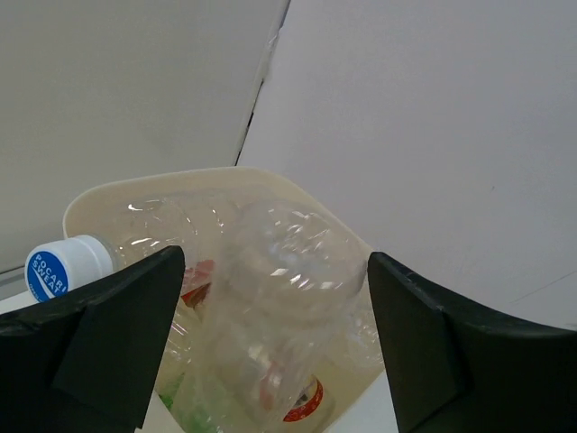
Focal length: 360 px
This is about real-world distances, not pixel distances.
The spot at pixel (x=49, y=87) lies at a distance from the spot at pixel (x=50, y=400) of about 15 inches.
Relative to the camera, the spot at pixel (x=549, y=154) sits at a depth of 15 inches.
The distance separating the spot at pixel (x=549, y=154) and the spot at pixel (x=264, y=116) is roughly 16 inches.
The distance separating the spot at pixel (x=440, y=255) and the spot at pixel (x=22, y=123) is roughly 20 inches.
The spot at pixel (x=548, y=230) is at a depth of 16 inches.
